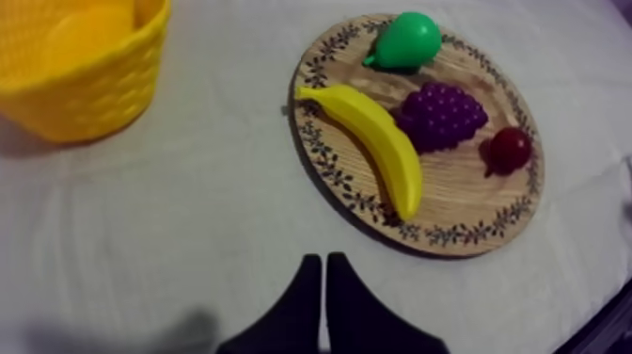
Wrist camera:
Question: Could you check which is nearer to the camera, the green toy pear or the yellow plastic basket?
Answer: yellow plastic basket

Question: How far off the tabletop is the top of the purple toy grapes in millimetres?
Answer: 53

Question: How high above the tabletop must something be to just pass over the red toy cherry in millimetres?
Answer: 48

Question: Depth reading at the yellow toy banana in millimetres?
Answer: 327

